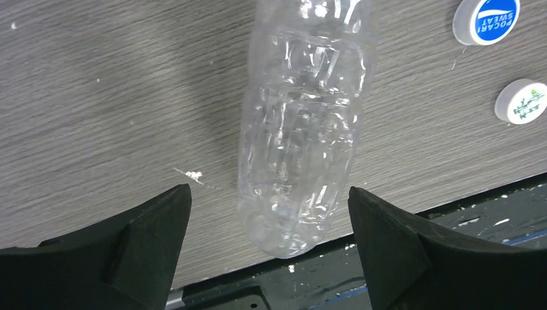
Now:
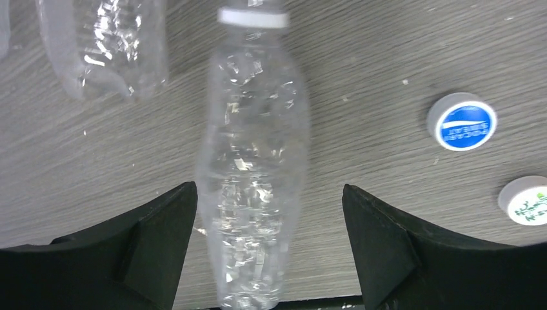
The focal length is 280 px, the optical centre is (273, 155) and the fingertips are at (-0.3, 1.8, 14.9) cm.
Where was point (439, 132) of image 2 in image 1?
[474, 23]
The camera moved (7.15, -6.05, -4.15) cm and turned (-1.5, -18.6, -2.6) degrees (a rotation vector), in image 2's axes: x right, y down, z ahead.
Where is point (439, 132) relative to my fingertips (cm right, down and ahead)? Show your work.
In image 1: (474, 23)
Lens distortion: small
Corrected for the turn = (474, 23) rotated by (1.5, 18.6, 2.6) degrees = (678, -26)
Shift in x = 678 - 439 = 239 px
Pixels from centre = 678 - 273 = 405 px
Depth = (focal length * move right - pixels from centre * move ahead) / shift = (280 * 7.15 - 405 * (-4.15)) / 239 = (2002 - (-1680.75)) / 239 = 3682.75 / 239 = 15.4 cm
Right of the camera = (x - centre x) * depth / focal length = (439 - 273) * 15.4 / 280 = 9.1 cm
Down from the camera = (y - centre y) * depth / focal length = (132 - 155) * 15.4 / 280 = -1.3 cm
From the fingertips = (right, down, depth) - fingertips = (9.1, -1.3, 15.4) - (-0.3, 1.8, 14.9) = (9.4, -3.1, 0.5) cm
Is that point where the fingertips would close? no
